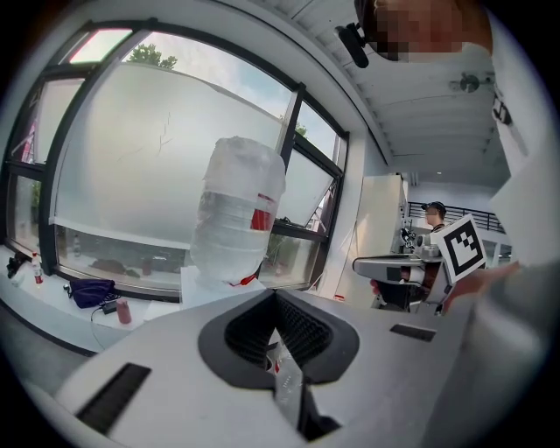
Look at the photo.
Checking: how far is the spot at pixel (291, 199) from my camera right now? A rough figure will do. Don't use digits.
One hundred twenty-six centimetres
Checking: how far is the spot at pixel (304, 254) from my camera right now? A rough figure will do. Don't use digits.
One hundred fifty-eight centimetres
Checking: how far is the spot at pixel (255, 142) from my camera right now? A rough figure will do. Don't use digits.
Thirty-four centimetres
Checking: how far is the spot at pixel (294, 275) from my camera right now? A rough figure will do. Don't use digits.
One hundred fifty-six centimetres
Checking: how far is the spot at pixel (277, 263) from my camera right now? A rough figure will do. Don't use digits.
One hundred thirty-nine centimetres
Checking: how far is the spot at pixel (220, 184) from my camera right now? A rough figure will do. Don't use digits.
Thirty-one centimetres
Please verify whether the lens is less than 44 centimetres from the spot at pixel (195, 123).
No
